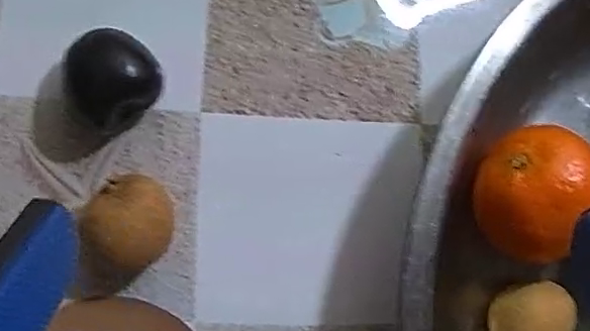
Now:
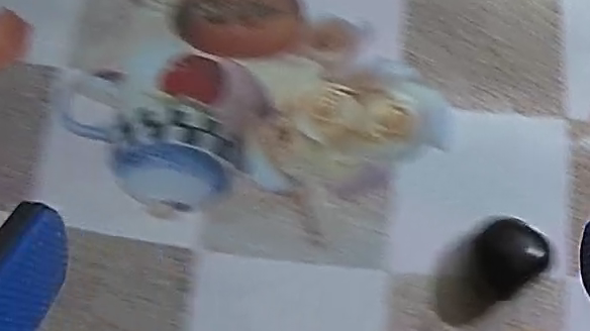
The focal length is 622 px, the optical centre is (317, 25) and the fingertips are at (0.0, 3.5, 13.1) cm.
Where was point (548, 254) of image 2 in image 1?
[153, 76]
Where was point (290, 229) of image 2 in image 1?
out of view
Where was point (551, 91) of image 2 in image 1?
out of view
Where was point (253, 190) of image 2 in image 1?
out of view
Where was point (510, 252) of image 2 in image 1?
[100, 69]
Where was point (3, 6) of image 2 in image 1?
out of view
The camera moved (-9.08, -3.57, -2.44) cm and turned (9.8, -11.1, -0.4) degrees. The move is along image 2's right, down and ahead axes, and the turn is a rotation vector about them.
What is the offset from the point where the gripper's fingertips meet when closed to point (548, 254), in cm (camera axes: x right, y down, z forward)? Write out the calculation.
Same point in image 1: (153, 76)
Lens distortion: too large to triangulate
Estimated depth ≈ 18.7 cm
Right of the camera ≈ 7.7 cm
Down from the camera ≈ 7.6 cm
From the fingertips = (right, down, depth) − fingertips = (7.7, 7.6, 18.7) − (0.0, 3.5, 13.1) = (7.7, 4.1, 5.6) cm
Is that point where the fingertips would close? no
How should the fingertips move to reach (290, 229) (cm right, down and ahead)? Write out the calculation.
Same point in image 1: out of view, so can't triangulate
Estimated depth ≈ 21.0 cm
Right of the camera ≈ -1.0 cm
Down from the camera ≈ 7.2 cm
From the fingertips = (right, down, depth) − fingertips = (-1.0, 7.2, 21.0) − (0.0, 3.5, 13.1) = (-1.0, 3.7, 7.9) cm
Is that point where the fingertips would close? no
